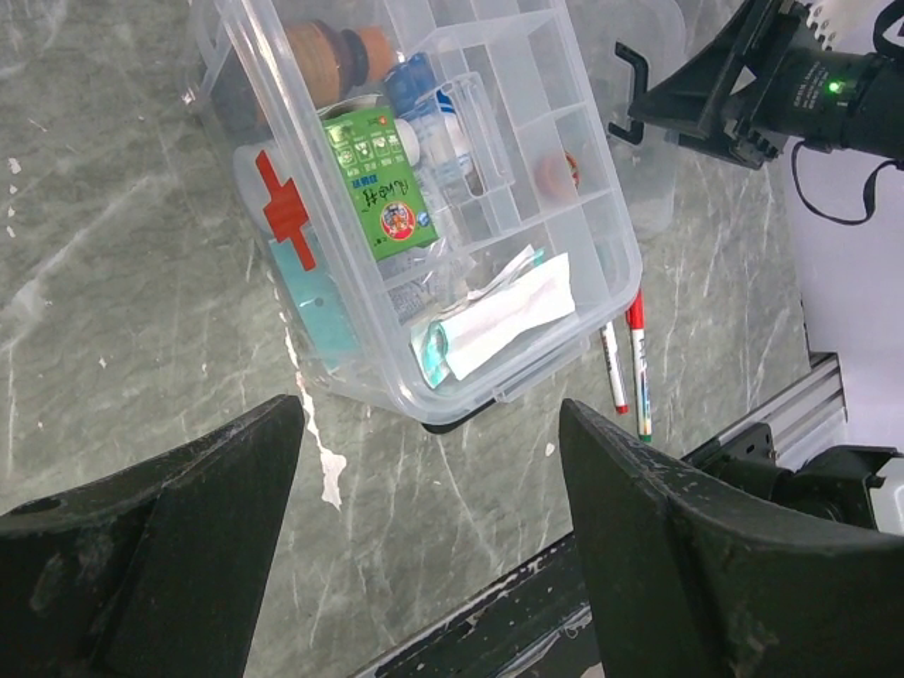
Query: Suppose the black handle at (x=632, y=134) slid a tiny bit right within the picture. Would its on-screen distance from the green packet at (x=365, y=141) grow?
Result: Yes
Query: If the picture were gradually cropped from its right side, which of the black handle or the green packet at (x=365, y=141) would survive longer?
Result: The green packet
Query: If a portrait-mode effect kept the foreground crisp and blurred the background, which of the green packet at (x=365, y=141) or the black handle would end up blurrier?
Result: The black handle
